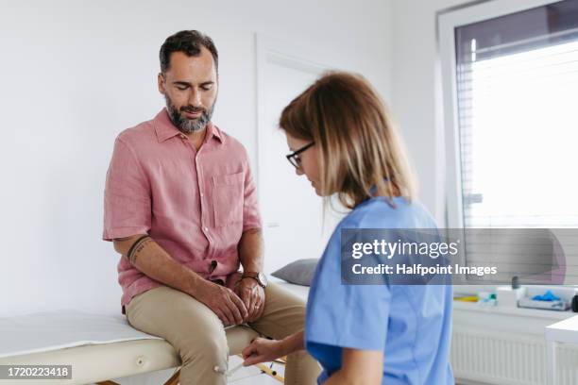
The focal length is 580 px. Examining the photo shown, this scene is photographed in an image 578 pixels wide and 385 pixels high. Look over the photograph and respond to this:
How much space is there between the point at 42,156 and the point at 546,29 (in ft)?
9.04

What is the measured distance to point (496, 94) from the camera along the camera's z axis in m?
3.51

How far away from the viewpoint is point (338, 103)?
103cm

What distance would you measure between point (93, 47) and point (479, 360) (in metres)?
2.60

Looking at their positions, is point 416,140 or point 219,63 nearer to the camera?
point 219,63

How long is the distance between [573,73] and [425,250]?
2.64 m

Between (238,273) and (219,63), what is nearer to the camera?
(238,273)

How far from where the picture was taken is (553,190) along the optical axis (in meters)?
3.27

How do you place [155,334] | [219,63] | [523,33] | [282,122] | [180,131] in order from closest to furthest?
[282,122]
[155,334]
[180,131]
[219,63]
[523,33]

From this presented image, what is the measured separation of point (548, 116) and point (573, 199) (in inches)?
19.0

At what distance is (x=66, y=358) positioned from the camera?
1.44 meters

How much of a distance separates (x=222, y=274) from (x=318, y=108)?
42.2 inches

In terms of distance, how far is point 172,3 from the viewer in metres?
2.62

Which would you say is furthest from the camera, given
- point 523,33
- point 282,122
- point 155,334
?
point 523,33

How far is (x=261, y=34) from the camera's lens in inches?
119

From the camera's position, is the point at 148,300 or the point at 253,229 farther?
the point at 253,229

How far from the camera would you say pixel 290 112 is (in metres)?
1.10

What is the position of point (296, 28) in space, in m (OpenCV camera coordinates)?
(0.04, -0.91, 3.26)

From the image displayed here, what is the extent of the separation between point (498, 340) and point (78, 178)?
2365mm

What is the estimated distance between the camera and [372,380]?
0.92 meters

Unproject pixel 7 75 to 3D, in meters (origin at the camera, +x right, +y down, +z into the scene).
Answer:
(-0.99, -0.41, 2.06)

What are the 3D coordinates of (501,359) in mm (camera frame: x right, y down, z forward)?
(1171, 917, 3217)

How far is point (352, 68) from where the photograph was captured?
366 cm
